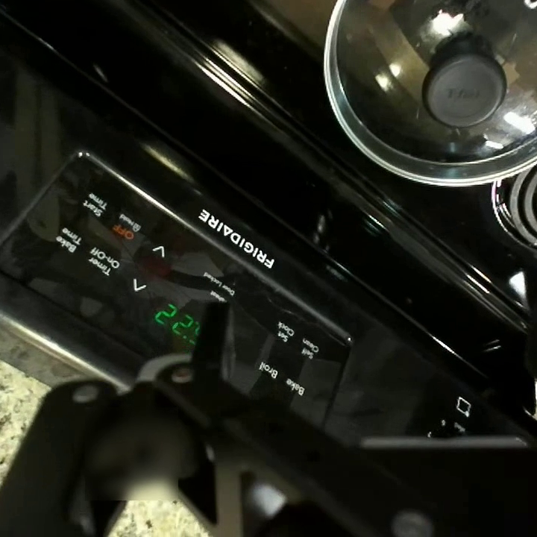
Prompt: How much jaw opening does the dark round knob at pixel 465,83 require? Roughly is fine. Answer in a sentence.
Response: A grasp on the dark round knob at pixel 465,83 requires a jaw opening of about 52 mm.

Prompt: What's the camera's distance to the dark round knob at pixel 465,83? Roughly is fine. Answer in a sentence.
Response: From the viewpoint of this photo, the dark round knob at pixel 465,83 is 360 mm away.

